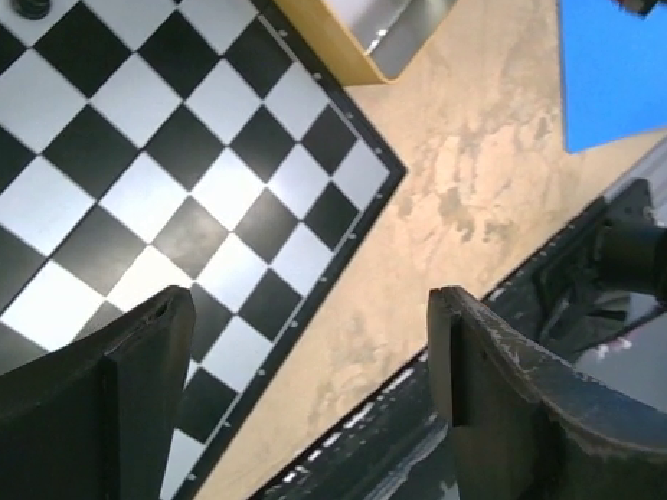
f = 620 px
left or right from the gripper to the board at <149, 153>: left
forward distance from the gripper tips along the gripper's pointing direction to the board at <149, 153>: 13.0 centimeters
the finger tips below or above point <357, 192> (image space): below
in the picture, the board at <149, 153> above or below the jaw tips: above
